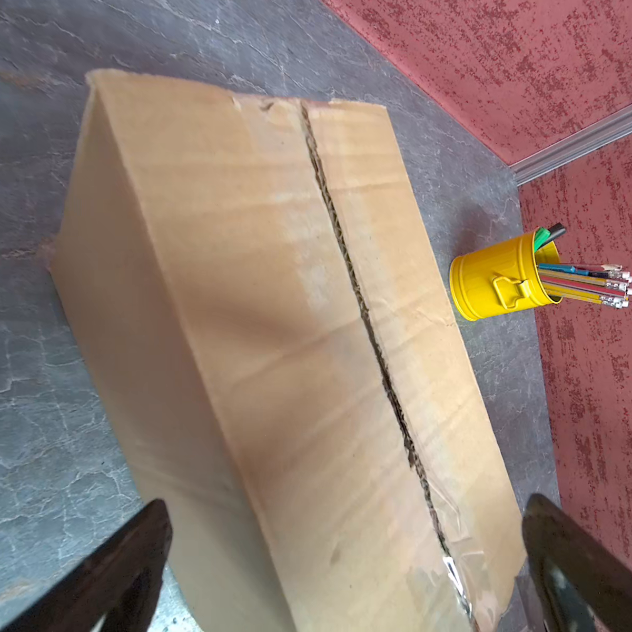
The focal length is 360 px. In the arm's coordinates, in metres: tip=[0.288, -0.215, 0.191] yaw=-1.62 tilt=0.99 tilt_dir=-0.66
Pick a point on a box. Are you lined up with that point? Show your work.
Box: at (247, 275)
Going straight down, the gripper lands at: (302, 508)
Offset right in the image ≈ -0.023 m
Offset up in the image ≈ 0.064 m
Image right, in the arm's axes = (cos(yaw), sin(yaw)) = (cos(-1.62), sin(-1.62)) = (-0.049, -0.999)
Image up, in the arm's axes = (-sin(yaw), cos(yaw)) = (0.999, -0.049)
Move = offset right · image right + offset up · image up = -0.023 · (-0.049, -0.999) + 0.064 · (0.999, -0.049) = (0.065, 0.020) m
Goal = tip + move = (0.288, -0.215) + (0.065, 0.020) = (0.353, -0.195) m
Distance to move = √(0.065² + 0.020²) = 0.068 m
Lined up (within 0.02 m)? 0.068 ≥ 0.02, so no
